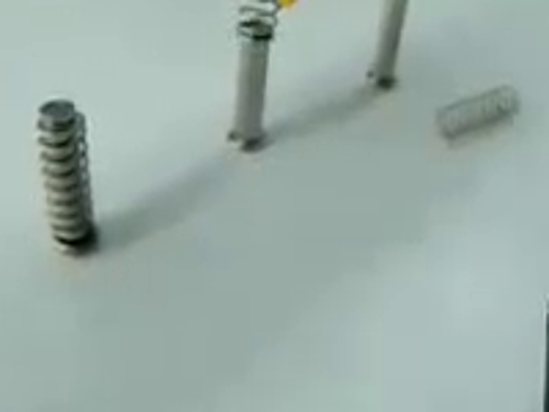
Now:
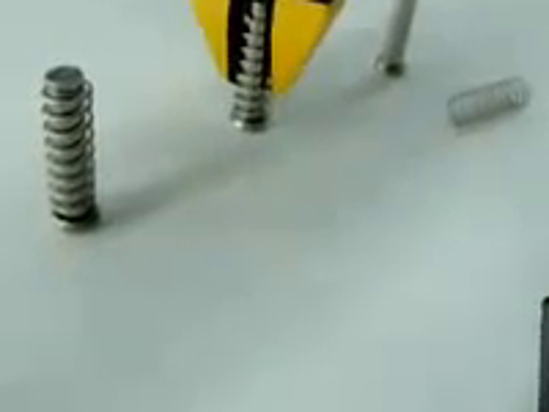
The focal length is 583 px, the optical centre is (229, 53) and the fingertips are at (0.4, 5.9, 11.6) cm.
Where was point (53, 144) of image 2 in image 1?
[50, 173]
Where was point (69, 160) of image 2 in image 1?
[66, 187]
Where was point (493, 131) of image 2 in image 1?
[484, 141]
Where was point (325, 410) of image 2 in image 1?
out of view
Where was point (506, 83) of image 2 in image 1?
[496, 92]
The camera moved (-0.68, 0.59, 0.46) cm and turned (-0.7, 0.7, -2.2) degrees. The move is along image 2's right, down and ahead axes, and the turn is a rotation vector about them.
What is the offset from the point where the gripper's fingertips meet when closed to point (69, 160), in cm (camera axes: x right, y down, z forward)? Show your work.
Match in image 1: (66, 187)
Lens distortion: too large to triangulate
Estimated depth: about 17.2 cm
Right of the camera: about -4.9 cm
Down from the camera: about 3.3 cm
From the fingertips = (right, down, depth) - fingertips = (-4.9, 3.3, 17.2) - (0.4, 5.9, 11.6) = (-5.3, -2.6, 5.6) cm
Between the fingers? no
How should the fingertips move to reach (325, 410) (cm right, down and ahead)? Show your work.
Match in image 1: out of view, so can't triangulate
Estimated depth: about 13.3 cm
Right of the camera: about 2.6 cm
Down from the camera: about 9.6 cm
From the fingertips = (right, down, depth) - fingertips = (2.6, 9.6, 13.3) - (0.4, 5.9, 11.6) = (2.2, 3.7, 1.7) cm
Between the fingers? no
